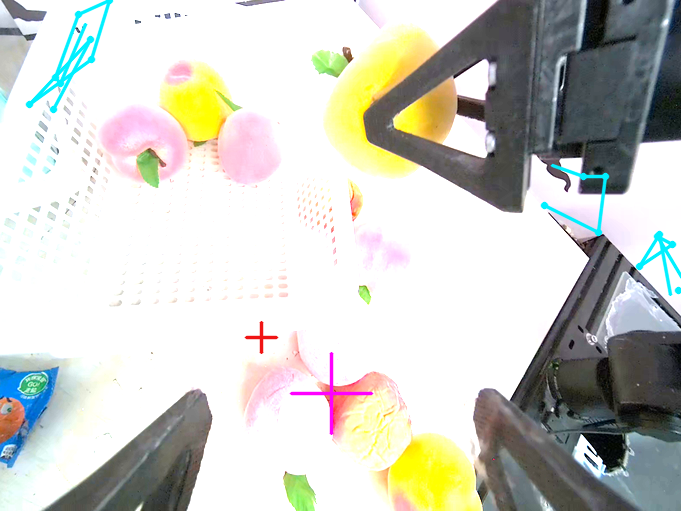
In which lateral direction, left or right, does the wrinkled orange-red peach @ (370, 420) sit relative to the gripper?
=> right
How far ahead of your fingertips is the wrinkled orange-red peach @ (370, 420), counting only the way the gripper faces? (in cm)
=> 9.1
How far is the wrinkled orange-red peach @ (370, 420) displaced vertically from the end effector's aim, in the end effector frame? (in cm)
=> down 14.6
